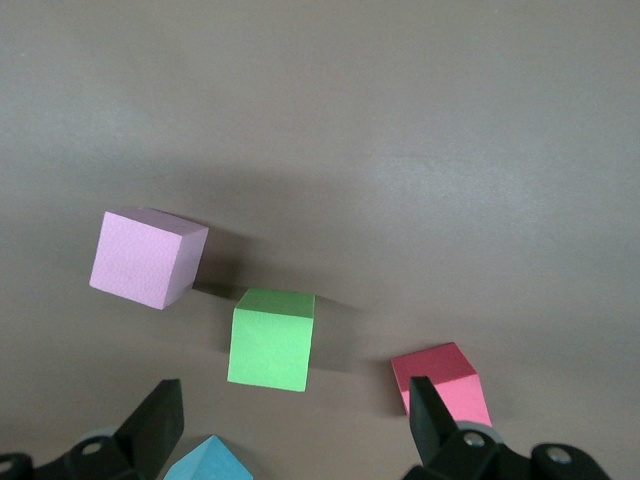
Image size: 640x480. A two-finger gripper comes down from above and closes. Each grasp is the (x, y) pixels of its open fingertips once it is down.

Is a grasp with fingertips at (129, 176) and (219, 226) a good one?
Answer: No

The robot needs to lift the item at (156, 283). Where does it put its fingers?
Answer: [[121, 200], [203, 262]]

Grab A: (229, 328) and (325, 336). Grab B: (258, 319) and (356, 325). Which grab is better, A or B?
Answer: A

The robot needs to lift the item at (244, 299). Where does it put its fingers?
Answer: [[228, 328], [325, 341]]

